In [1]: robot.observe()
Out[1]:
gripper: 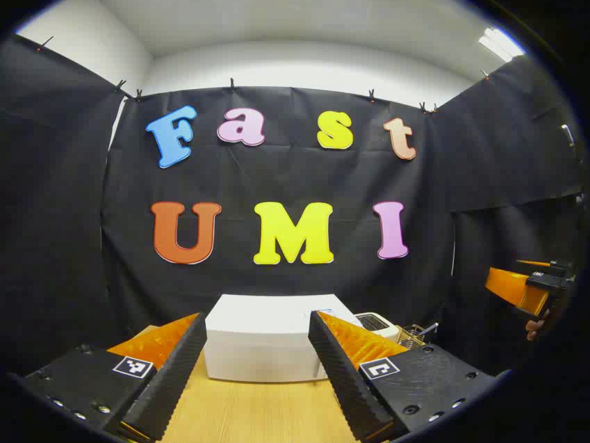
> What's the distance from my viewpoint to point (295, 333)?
45.0 cm
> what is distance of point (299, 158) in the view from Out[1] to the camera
96.5 cm
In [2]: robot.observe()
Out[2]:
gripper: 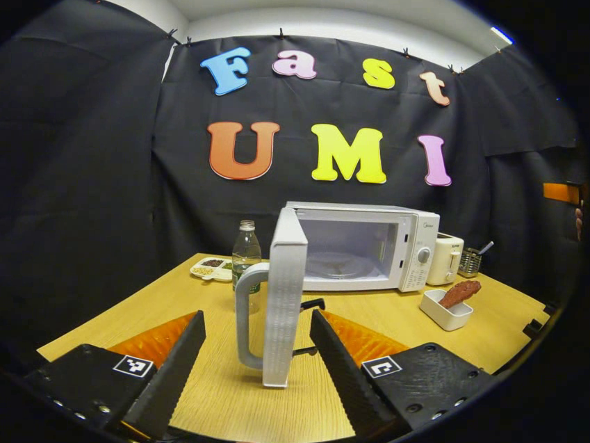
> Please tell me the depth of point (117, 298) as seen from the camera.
61.4 cm
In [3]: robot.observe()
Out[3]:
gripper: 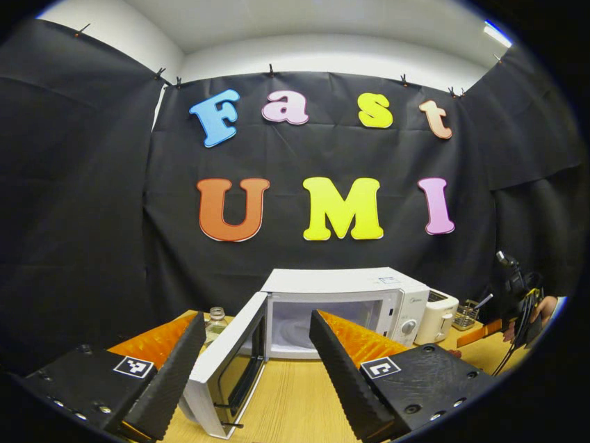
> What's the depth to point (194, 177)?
88.0 cm
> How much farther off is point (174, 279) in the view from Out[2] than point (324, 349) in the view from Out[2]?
41.6 cm
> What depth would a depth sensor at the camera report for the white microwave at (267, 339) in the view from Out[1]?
43.9 cm
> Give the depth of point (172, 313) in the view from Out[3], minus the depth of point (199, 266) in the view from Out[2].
19.5 cm
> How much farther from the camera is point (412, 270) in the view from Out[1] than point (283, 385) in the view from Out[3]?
58.4 cm
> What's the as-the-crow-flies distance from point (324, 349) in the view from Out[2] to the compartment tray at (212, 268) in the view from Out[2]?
57.8 cm
